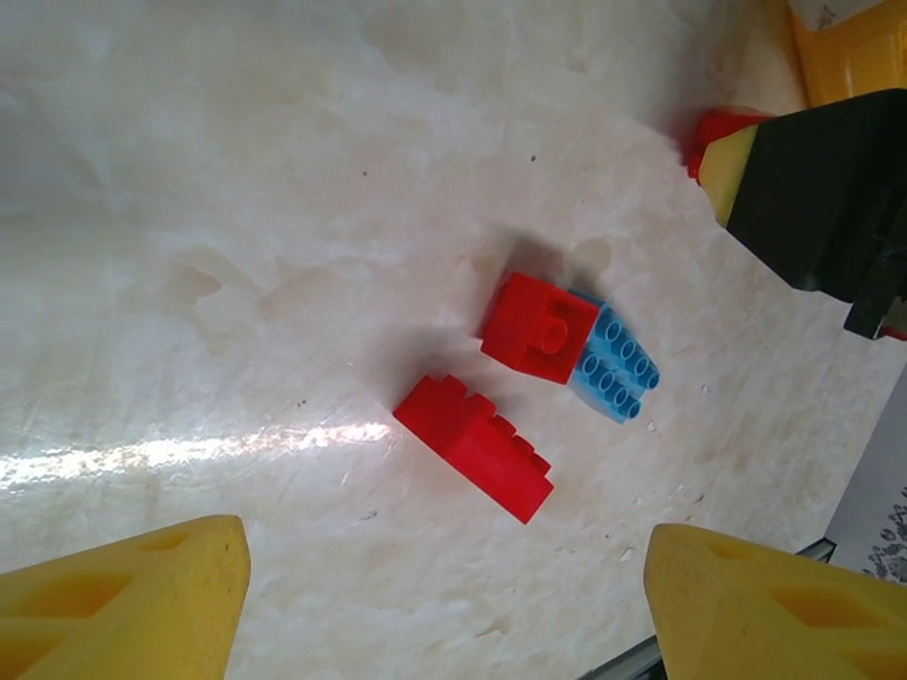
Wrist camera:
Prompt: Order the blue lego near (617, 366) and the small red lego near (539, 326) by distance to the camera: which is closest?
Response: small red lego

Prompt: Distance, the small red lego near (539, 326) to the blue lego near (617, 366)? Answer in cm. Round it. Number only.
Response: 6

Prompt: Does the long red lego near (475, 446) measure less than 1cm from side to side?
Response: no

